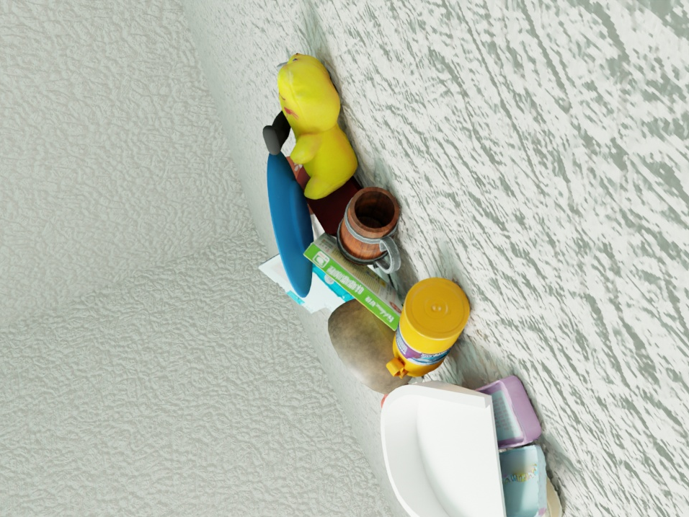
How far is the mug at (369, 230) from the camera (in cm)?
90.4
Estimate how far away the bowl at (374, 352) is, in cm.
103.0
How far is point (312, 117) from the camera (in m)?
0.900
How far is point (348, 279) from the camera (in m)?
0.962
